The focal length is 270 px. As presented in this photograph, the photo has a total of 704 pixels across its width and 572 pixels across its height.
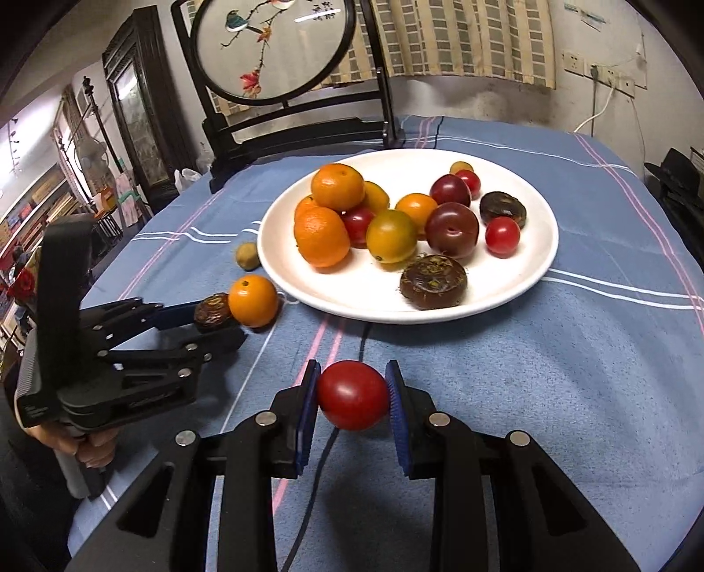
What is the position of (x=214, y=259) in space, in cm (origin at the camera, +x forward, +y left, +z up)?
(26.8, 15.2, 4.3)

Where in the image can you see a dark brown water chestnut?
(212, 311)

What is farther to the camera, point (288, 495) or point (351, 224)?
point (351, 224)

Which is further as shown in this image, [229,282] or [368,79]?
[368,79]

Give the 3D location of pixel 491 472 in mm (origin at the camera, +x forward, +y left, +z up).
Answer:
(63, -43, -54)

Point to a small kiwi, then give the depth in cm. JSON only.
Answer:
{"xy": [247, 256], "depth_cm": 23.4}

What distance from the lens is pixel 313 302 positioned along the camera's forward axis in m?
0.15

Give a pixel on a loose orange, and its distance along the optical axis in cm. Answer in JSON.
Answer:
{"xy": [254, 300], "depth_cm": 17.4}

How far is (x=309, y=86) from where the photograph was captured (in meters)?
0.33

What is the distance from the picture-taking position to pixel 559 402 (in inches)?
4.39

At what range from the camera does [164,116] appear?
94.1cm

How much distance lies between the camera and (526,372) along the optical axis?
13.0 centimetres

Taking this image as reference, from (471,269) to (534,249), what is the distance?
0.180 feet

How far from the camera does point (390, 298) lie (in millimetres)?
179

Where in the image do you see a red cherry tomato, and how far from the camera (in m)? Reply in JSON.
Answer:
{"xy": [353, 395], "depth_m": 0.101}

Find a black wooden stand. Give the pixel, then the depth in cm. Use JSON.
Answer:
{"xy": [301, 137], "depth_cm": 40.2}

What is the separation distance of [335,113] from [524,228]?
3.503 ft

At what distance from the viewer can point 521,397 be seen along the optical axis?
122 mm

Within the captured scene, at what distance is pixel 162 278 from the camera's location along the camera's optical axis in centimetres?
27.1

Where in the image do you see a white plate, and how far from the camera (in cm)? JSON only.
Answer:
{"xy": [519, 291], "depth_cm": 12.9}

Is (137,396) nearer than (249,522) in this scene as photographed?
No

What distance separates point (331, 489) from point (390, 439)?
0.134ft

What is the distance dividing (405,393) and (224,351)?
0.13 m
